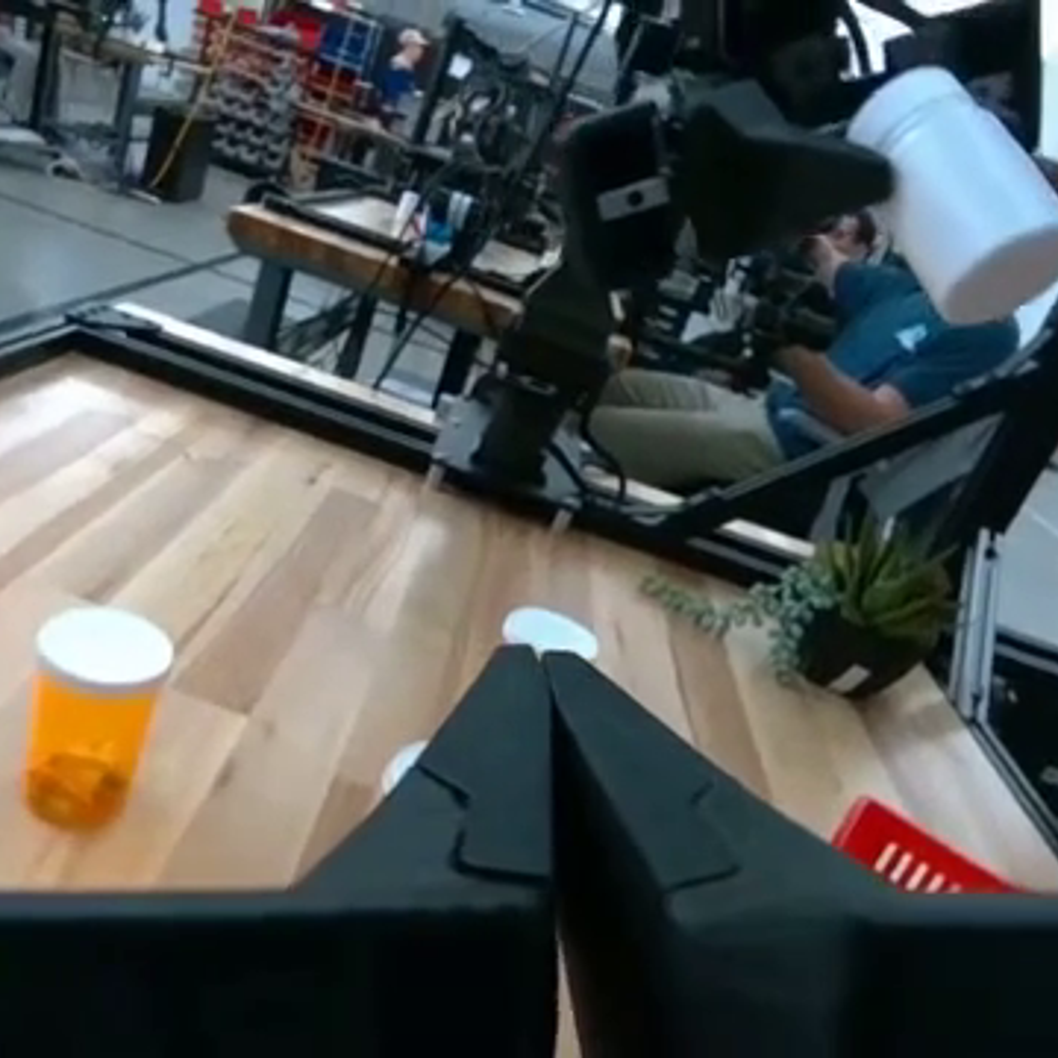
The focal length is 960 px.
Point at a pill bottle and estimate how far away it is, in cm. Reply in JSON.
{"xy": [107, 650], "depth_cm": 32.8}
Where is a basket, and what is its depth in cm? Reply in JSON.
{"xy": [883, 841], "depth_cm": 38.9}
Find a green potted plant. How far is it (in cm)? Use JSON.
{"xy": [856, 612], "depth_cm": 60.6}
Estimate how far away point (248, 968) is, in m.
0.04
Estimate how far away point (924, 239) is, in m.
0.28
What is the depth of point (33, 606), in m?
0.45
